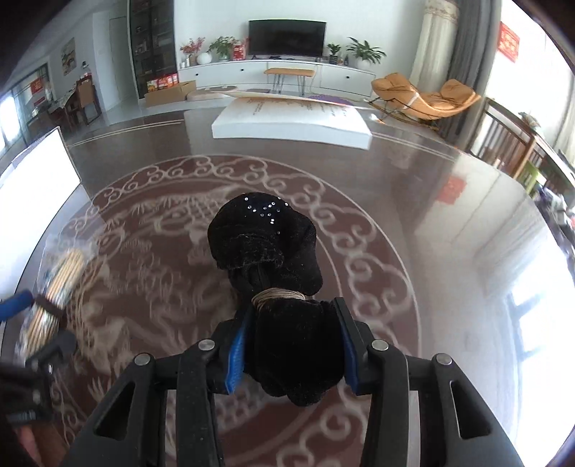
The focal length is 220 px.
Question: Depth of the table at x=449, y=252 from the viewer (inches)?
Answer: About 6 in.

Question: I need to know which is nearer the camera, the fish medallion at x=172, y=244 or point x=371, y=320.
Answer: Point x=371, y=320.

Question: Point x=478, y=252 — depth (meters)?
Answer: About 0.16 m.

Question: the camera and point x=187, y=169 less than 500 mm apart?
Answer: Yes.

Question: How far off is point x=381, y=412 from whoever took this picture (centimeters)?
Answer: About 4 cm.

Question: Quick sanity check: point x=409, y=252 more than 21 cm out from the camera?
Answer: No.

